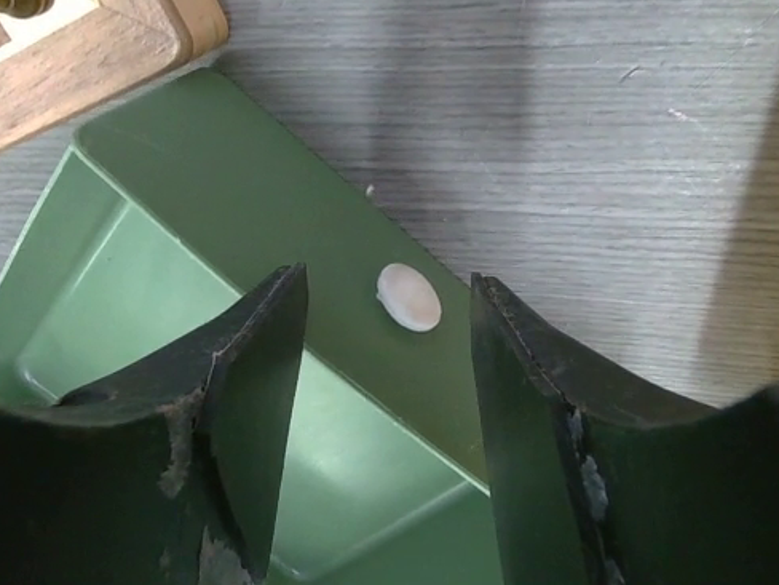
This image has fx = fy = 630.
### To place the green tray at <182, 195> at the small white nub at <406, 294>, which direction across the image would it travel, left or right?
Right.

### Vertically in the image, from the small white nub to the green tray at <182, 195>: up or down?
Up.

